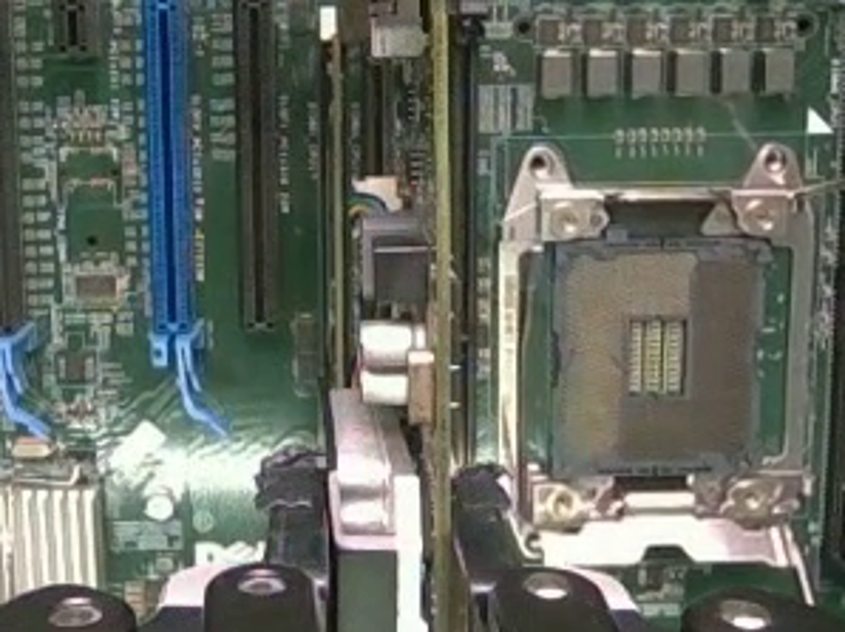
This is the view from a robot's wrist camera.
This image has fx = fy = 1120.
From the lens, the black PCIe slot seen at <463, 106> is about 26cm away.
